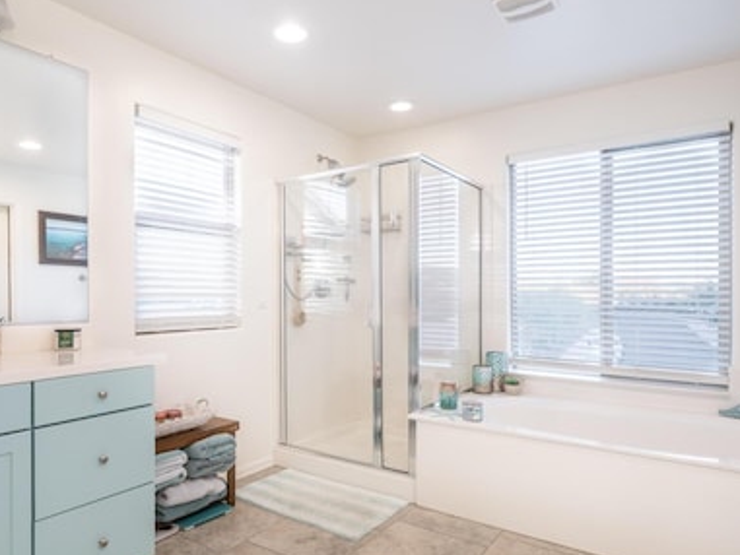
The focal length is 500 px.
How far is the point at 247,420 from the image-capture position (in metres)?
3.14

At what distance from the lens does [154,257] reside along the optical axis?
263 centimetres

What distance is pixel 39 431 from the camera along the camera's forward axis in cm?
157

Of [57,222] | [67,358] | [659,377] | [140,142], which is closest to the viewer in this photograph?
[67,358]

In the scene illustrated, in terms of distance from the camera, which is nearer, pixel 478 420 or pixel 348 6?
pixel 348 6

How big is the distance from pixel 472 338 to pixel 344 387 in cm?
99

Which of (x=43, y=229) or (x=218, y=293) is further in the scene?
(x=218, y=293)

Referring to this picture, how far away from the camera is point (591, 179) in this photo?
347cm

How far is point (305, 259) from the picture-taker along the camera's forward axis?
11.3 feet

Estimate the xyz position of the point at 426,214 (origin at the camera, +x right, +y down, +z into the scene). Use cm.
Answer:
(33, -38, 315)

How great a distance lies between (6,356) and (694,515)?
2.94 m

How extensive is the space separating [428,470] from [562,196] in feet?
6.75

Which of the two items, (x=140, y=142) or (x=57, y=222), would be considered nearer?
(x=57, y=222)

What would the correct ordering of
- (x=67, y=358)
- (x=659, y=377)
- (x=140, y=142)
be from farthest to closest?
1. (x=659, y=377)
2. (x=140, y=142)
3. (x=67, y=358)

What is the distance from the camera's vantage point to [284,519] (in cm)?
250

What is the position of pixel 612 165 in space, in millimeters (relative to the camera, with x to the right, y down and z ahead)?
(1551, -711, 3412)

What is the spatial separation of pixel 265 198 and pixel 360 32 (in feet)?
4.05

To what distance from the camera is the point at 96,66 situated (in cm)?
238

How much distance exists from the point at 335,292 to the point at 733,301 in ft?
7.71

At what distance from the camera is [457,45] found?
2766mm

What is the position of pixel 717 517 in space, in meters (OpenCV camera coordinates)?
(1.41, 0.99, 2.11)

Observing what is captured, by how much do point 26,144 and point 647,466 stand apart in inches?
122

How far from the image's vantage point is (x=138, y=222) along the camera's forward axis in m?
2.56
